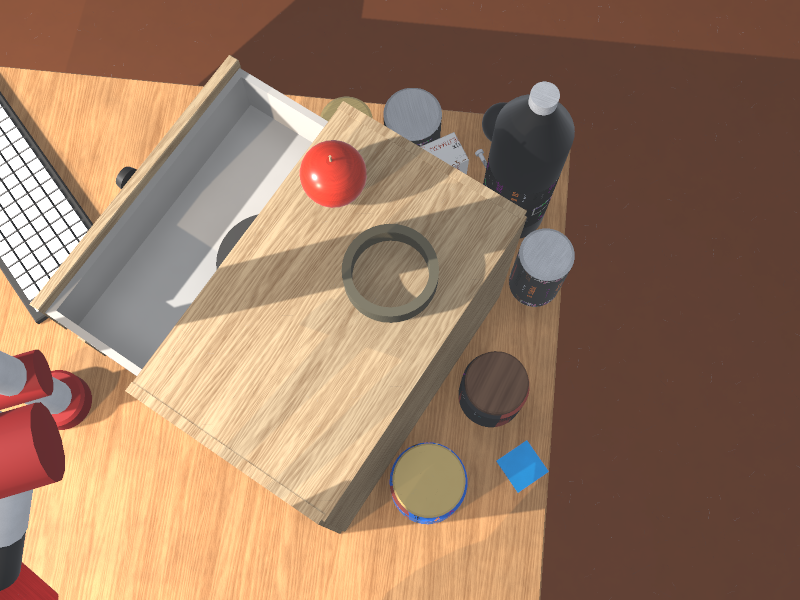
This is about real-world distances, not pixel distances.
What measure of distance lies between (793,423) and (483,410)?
4.128ft

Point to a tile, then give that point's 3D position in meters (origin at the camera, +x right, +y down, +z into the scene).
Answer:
[522, 466], at (0.152, 0.206, 1.127)

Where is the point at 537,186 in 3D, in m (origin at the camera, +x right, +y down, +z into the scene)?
(0.158, -0.131, 1.046)

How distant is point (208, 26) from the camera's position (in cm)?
232.4

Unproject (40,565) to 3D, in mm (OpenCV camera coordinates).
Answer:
(-436, 322, 1102)

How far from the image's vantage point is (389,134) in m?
0.94

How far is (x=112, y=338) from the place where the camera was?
38.40 inches

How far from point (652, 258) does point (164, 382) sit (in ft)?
5.00

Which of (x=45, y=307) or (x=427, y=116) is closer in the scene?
(x=45, y=307)

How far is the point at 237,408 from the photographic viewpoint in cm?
86.3

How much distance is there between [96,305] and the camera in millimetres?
986

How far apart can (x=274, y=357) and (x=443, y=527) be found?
0.37 meters

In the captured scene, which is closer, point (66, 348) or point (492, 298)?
point (492, 298)

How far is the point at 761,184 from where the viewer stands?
2.19 meters

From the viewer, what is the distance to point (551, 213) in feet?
4.02

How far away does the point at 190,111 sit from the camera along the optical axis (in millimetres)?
964

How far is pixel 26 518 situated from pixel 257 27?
190.2 centimetres

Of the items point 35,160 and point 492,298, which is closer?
point 492,298
